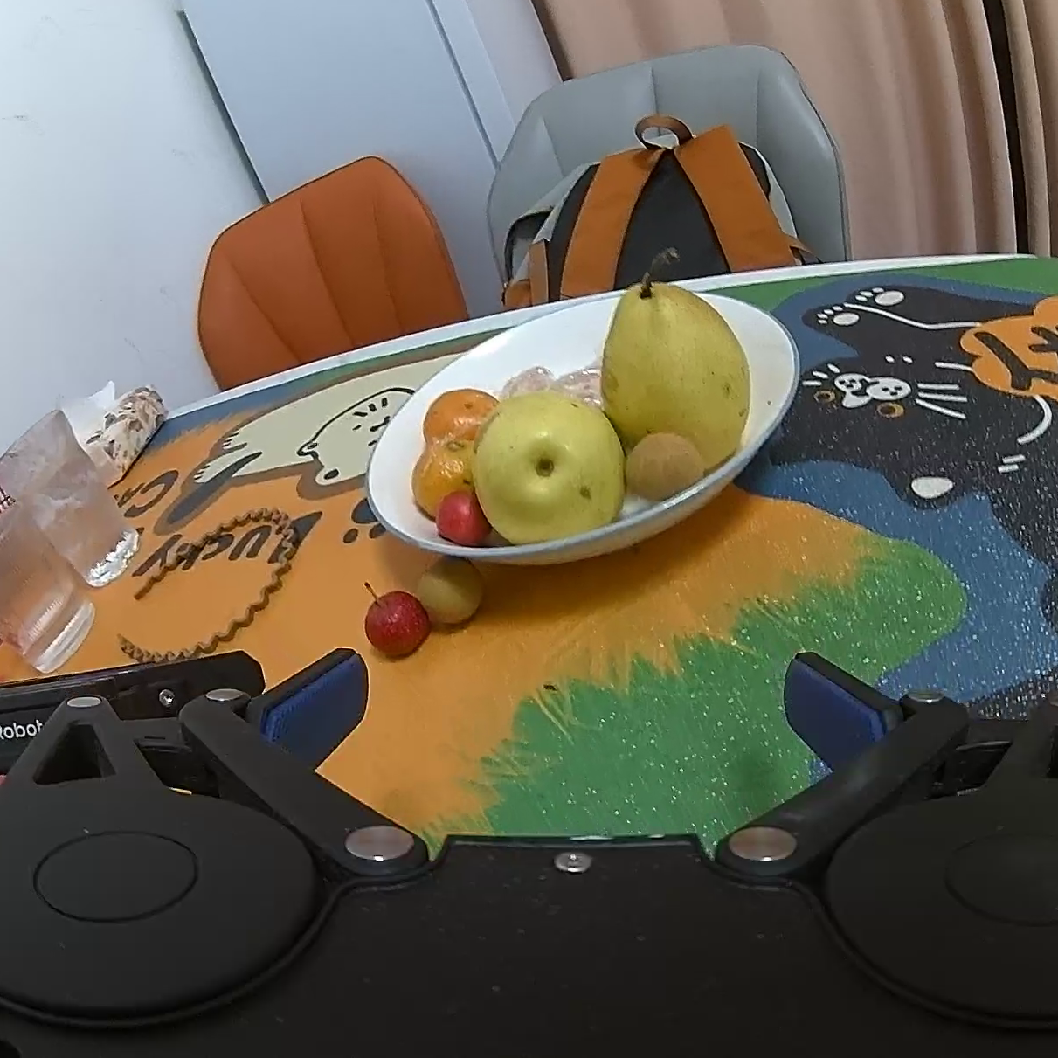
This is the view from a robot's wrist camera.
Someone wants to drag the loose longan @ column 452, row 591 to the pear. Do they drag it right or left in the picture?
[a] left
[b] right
[b] right
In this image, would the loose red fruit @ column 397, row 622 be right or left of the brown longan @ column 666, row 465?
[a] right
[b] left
[b] left
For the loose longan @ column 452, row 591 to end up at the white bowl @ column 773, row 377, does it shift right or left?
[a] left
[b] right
[b] right
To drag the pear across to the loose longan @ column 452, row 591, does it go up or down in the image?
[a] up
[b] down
[b] down
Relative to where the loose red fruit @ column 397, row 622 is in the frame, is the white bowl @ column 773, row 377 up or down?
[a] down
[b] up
[b] up
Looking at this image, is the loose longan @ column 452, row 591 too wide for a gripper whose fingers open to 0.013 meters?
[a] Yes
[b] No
[a] Yes
